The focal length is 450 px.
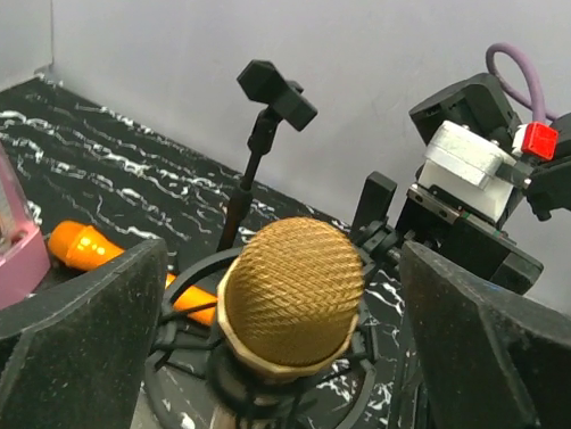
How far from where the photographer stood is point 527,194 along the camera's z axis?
0.329 metres

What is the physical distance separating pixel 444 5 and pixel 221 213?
40.5cm

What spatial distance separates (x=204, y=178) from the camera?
2.303 ft

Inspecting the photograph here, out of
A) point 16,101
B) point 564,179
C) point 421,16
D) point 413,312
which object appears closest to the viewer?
point 413,312

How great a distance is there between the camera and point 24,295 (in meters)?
0.471

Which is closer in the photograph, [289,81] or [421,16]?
[289,81]

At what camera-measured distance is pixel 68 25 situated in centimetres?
72.7

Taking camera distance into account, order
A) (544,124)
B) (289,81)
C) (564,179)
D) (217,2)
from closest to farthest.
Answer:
1. (544,124)
2. (564,179)
3. (289,81)
4. (217,2)

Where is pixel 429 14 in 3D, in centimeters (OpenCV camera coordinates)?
(17.9, -24.8, 53.9)

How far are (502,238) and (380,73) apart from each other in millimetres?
380

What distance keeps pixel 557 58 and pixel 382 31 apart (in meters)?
0.213

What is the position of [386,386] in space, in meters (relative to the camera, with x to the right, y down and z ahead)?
(0.121, 0.206, 0.539)

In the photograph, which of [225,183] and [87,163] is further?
[225,183]

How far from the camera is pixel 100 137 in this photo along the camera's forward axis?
69.1 cm

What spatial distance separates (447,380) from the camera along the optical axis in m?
0.110

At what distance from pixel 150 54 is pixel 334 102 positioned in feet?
1.014

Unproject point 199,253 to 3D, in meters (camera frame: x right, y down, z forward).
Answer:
(-0.109, 0.049, 0.572)

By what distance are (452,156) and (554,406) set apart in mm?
218

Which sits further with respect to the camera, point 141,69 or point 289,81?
point 141,69

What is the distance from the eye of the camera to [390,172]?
2.252 ft

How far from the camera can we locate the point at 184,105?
738mm

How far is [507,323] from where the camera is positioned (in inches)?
3.20

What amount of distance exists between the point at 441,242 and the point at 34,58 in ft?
2.434
